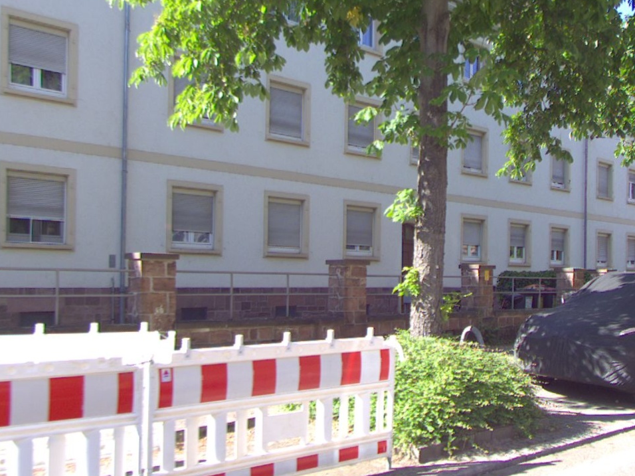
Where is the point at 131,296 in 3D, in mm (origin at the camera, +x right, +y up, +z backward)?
(-2582, -792, -9235)

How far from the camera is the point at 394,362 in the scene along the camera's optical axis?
6218 millimetres

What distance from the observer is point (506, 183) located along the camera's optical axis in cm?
2393

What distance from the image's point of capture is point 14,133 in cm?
1375

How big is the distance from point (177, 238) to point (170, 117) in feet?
29.0

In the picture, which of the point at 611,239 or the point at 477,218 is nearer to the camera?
the point at 477,218

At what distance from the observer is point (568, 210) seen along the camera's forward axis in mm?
26450

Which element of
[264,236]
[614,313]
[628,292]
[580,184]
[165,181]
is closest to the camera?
[614,313]

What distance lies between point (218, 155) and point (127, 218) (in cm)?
283

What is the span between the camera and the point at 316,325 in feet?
35.3

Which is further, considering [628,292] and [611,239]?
[611,239]

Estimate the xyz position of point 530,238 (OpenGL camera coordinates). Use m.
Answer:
(8.12, -0.02, -24.88)

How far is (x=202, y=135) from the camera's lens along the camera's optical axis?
53.7 feet

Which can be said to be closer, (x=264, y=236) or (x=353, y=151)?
(x=264, y=236)

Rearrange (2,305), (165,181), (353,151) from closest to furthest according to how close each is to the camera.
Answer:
1. (2,305)
2. (165,181)
3. (353,151)

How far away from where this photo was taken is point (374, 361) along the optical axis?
528cm

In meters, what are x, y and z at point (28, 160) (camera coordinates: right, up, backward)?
(-5.94, 1.52, -13.88)

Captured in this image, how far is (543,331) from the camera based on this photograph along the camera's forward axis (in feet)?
28.3

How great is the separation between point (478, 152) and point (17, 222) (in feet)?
50.3

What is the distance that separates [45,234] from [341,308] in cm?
693

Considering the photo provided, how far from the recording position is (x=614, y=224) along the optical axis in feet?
94.1

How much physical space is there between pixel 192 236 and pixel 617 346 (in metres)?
10.9

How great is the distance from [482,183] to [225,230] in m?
10.5
